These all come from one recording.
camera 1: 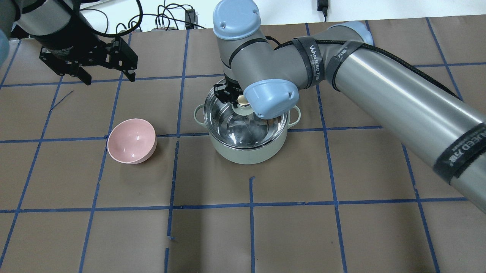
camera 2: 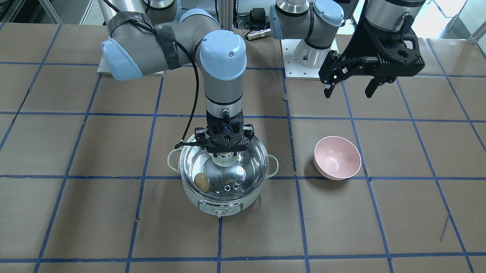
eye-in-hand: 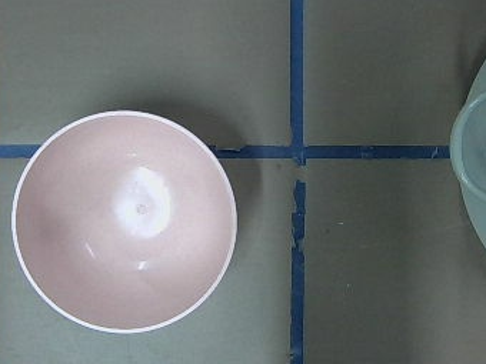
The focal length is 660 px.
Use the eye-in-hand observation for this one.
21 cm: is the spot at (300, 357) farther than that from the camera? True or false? True.
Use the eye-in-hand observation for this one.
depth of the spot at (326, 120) Maybe 50 cm.
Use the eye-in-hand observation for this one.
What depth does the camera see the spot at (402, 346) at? 52 cm or so.
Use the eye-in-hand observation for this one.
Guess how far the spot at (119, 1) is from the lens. Its depth is about 49 cm.
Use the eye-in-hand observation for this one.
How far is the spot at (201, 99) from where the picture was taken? The camera is 50 cm from the spot at (201, 99).
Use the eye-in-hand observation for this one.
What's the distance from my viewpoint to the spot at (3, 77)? 50 cm.
